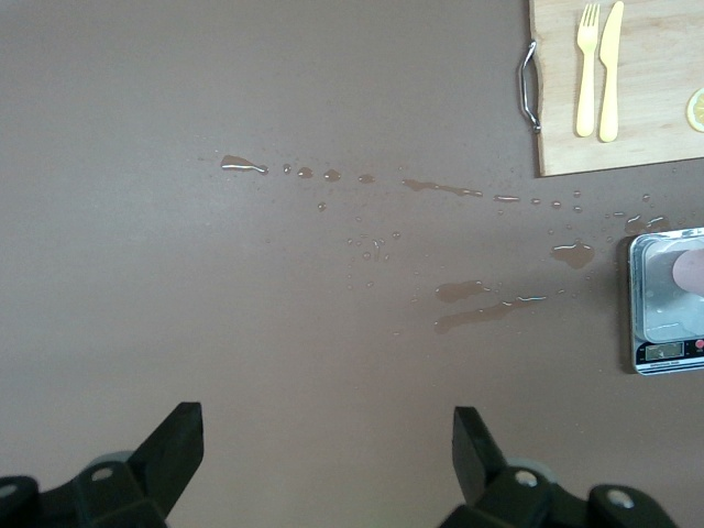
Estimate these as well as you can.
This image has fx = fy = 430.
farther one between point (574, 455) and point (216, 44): point (574, 455)
